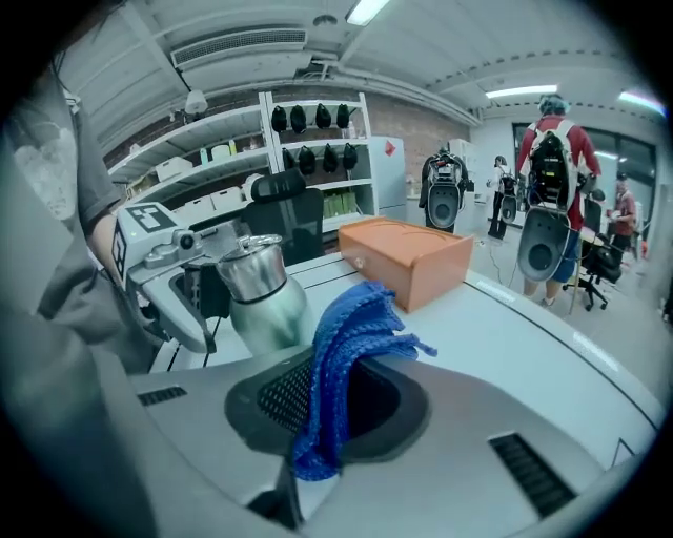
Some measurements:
**Question:** Is it the case that the blue cloth at x=342, y=357 is closer to the camera than pixel x=222, y=220?
**Answer:** Yep

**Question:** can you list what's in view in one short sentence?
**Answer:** there's a table with a cloth, a jug and an orange box on it, plus an office chair, shelves with black items, and a few people in the background.

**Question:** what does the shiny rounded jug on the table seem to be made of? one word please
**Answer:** metal

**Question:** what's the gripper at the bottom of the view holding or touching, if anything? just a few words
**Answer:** a blue textured cloth

